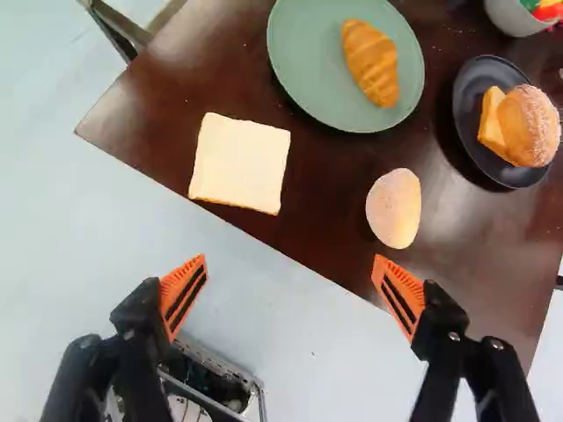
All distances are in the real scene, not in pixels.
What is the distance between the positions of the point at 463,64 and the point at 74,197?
4.319 ft

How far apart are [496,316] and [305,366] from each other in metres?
0.908

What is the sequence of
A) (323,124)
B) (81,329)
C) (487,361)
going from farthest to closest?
(81,329)
(323,124)
(487,361)

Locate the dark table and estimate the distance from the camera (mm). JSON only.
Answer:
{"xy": [339, 260], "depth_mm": 292}

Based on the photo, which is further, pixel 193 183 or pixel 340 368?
pixel 340 368

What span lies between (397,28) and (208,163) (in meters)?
0.373

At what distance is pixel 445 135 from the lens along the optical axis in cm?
34.9

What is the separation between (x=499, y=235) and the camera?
0.350 m

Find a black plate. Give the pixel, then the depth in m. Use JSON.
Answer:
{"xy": [471, 149], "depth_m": 0.346}

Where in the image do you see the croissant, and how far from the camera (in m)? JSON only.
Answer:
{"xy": [371, 62], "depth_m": 0.289}

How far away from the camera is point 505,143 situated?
34.2cm

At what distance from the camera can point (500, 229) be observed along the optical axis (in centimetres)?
35.2

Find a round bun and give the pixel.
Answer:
(528, 126)

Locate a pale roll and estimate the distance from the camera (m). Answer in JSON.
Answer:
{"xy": [394, 208], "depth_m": 0.258}

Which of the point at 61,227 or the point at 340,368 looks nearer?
the point at 61,227

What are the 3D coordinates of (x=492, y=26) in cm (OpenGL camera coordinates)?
(41.1, 39.0, -39.9)

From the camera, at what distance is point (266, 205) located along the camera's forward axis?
0.262 meters

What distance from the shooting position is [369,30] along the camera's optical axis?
0.290 metres

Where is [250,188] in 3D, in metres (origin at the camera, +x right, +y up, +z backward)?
(-0.049, 0.038, -0.260)

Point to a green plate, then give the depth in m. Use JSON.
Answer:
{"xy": [308, 75], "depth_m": 0.304}

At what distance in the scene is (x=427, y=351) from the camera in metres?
0.111

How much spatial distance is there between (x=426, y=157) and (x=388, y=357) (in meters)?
1.162

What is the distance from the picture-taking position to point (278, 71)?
0.935ft
